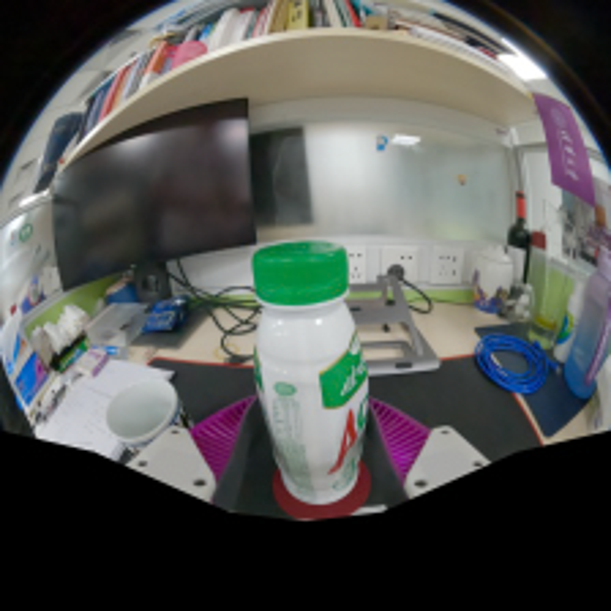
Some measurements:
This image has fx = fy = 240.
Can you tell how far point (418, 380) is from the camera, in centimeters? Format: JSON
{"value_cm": 28.7}

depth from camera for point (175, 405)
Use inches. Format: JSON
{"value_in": 6.1}

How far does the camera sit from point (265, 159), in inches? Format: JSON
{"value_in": 17.3}

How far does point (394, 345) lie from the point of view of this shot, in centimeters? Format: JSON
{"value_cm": 36.5}

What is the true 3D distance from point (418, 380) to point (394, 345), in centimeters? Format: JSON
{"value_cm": 8.7}

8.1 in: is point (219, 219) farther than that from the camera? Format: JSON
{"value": true}

